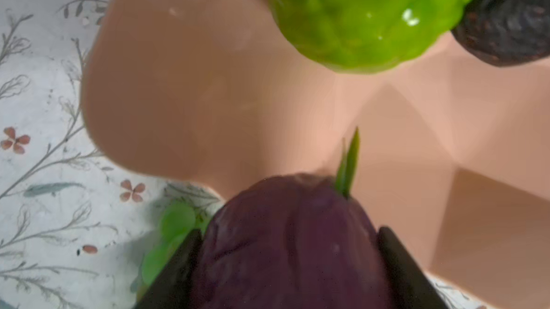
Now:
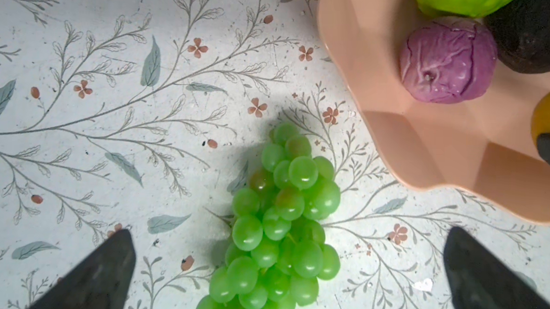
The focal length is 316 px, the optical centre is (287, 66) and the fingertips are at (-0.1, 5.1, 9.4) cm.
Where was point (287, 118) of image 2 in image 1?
[178, 191]
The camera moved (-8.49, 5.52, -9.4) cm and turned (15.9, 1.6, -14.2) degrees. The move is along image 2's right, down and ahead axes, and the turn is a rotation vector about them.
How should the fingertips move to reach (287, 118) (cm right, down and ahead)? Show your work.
Match in image 1: (178, 191)
Lens distortion: small
Without the rotation = (178, 191) rotated by (-15.9, -1.6, 14.2) degrees = (106, 270)
Disparity in x = 106 − 287 = -181 px
Pixels from centre = 106 − 287 = -181 px
Depth = (focal length × move right − pixels from centre × move ahead) / disparity = (316 × (-8.49) − (-181) × (-9.4)) / (-181) = (-2682.84 − 1701.4) / (-181) = -4384.24 / (-181) = 24.2 cm
Right of the camera ≈ 0.0 cm
Down from the camera ≈ 3.7 cm
Offset = (right, down, depth) − fingertips = (0.0, 3.7, 24.2) − (-0.1, 5.1, 9.4) = (0.1, -1.4, 14.8) cm
Would the fingertips close on that exact spot? no
